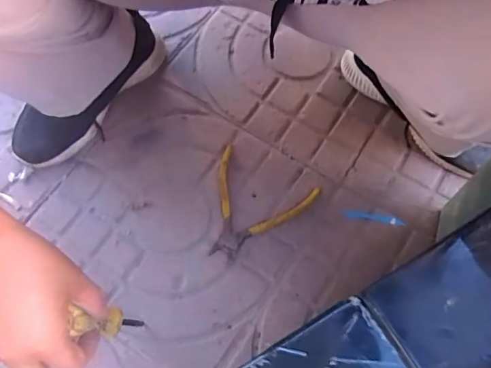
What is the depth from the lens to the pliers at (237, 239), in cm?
54.8
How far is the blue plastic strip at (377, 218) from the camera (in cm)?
54.8
